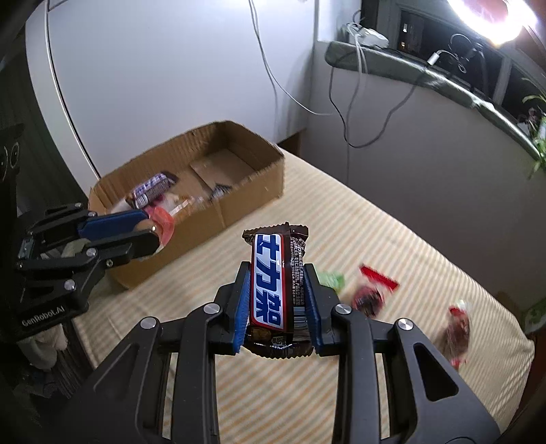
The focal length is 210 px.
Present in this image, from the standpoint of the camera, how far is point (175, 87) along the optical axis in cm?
30.4

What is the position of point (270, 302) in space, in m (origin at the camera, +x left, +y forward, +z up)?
(0.002, 0.099, -0.043)

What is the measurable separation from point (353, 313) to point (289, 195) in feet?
0.780

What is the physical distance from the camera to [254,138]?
0.981 feet

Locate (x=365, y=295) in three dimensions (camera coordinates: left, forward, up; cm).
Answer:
(-8.7, 17.8, -7.6)

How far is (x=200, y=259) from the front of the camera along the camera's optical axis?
237 millimetres

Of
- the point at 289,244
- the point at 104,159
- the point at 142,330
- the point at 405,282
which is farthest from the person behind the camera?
the point at 104,159

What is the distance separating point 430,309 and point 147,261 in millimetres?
334

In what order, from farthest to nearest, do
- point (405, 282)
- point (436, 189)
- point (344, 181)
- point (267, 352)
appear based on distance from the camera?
1. point (344, 181)
2. point (436, 189)
3. point (405, 282)
4. point (267, 352)

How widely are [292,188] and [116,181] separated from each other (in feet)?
0.926

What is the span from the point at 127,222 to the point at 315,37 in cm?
65.6

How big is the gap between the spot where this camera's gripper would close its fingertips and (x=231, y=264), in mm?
118

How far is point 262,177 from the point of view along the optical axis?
24.3 cm

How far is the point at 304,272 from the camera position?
10.8 cm

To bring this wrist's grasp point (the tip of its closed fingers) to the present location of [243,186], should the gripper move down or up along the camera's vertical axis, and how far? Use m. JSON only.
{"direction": "up", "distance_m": 0.069}

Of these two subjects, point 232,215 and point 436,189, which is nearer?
point 232,215

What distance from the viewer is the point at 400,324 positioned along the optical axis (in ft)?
0.209

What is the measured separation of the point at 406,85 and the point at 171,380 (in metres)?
0.687

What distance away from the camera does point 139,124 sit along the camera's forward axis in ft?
0.963

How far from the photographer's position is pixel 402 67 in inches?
13.53

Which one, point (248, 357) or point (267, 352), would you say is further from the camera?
point (248, 357)

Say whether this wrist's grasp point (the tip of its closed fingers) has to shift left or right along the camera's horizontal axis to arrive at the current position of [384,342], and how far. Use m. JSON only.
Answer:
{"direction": "right", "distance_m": 0.041}

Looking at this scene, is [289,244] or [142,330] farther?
[289,244]

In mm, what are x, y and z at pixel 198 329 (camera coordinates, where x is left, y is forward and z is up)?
(27, 65, -41)

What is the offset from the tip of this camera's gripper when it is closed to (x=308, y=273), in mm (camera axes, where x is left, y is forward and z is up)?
(-17, -23, 7)

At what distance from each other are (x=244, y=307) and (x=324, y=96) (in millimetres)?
650

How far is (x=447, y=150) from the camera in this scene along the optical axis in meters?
0.383
